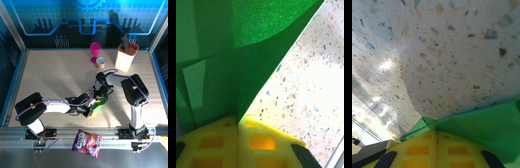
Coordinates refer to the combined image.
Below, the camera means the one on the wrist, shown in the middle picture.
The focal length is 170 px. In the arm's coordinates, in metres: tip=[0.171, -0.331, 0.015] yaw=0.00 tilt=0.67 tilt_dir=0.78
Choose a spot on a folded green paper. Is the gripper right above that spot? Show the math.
Folded green paper: at (239, 24)
Where the gripper would land: (233, 122)
Error right in the image ≈ 0.000 m
Error up in the image ≈ 0.055 m
Image right, in the arm's axes = (cos(yaw), sin(yaw)) = (cos(0.00), sin(0.00)) = (1.000, 0.000)
Image up, in the arm's axes = (-sin(yaw), cos(yaw)) = (0.000, 1.000)
Move = error right × image right + error up × image up = 0.000 × (1.000, 0.000) + 0.055 × (0.000, 1.000) = (0.000, 0.055) m
Goal = tip + move = (0.171, -0.331) + (0.000, 0.055) = (0.171, -0.276) m
Length of the move = √(0.000² + 0.055²) = 0.055 m
Lined up (within 0.02 m)? 0.055 ≥ 0.02, so no
